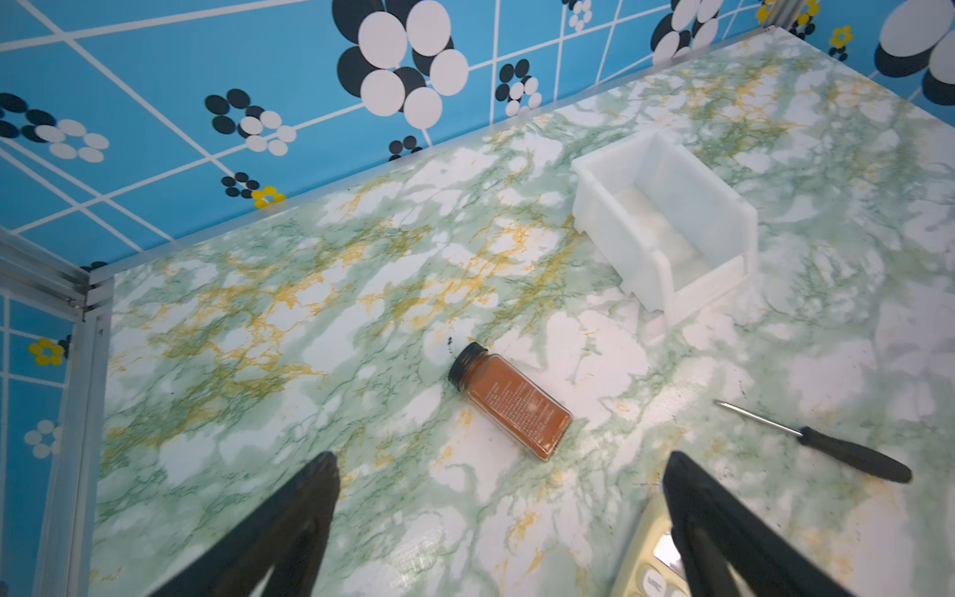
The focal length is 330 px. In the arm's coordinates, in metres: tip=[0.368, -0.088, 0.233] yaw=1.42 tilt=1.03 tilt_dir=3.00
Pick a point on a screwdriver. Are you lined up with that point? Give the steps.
Screwdriver: at (860, 456)
Going straight down, the gripper lands at: (500, 493)
Offset right in the picture ~ 0.304 m
Offset up in the picture ~ 0.020 m
Picture right, in the arm's axes = (cos(yaw), sin(yaw)) = (cos(1.42), sin(1.42)) = (0.150, 0.989)
Picture up, in the arm's axes = (-sin(yaw), cos(yaw)) = (-0.989, 0.150)
Move = offset right * picture right + offset up * picture up = 0.304 * (0.150, 0.989) + 0.020 * (-0.989, 0.150) = (0.026, 0.304) m
Goal = tip + move = (0.368, -0.088) + (0.026, 0.304) = (0.394, 0.216) m
Length of the move = sqrt(0.026**2 + 0.304**2) = 0.305 m
Lined up (within 0.02 m)? 0.305 >= 0.02, so no
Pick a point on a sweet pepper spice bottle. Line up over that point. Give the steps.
Sweet pepper spice bottle: at (482, 374)
Going straight down, the gripper lands at: (500, 493)
Offset right in the picture ~ -0.012 m
Offset up in the picture ~ 0.081 m
Picture right, in the arm's axes = (cos(yaw), sin(yaw)) = (cos(1.42), sin(1.42)) = (0.150, 0.989)
Picture up, in the arm's axes = (-sin(yaw), cos(yaw)) = (-0.989, 0.150)
Move = offset right * picture right + offset up * picture up = -0.012 * (0.150, 0.989) + 0.081 * (-0.989, 0.150) = (-0.082, 0.000) m
Goal = tip + move = (0.368, -0.088) + (-0.082, 0.000) = (0.286, -0.088) m
Length of the move = sqrt((-0.082)**2 + 0.000**2) = 0.082 m
Lined up to begin with (within 0.02 m)? 0.082 >= 0.02, so no
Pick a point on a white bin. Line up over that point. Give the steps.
White bin: at (671, 227)
Going straight down, the gripper lands at: (500, 493)
Offset right in the picture ~ 0.214 m
Offset up in the picture ~ 0.257 m
Picture right, in the arm's axes = (cos(yaw), sin(yaw)) = (cos(1.42), sin(1.42)) = (0.150, 0.989)
Picture up, in the arm's axes = (-sin(yaw), cos(yaw)) = (-0.989, 0.150)
Move = offset right * picture right + offset up * picture up = 0.214 * (0.150, 0.989) + 0.257 * (-0.989, 0.150) = (-0.222, 0.250) m
Goal = tip + move = (0.368, -0.088) + (-0.222, 0.250) = (0.146, 0.162) m
Length of the move = sqrt((-0.222)**2 + 0.250**2) = 0.334 m
Lined up to begin with (within 0.02 m)? 0.334 >= 0.02, so no
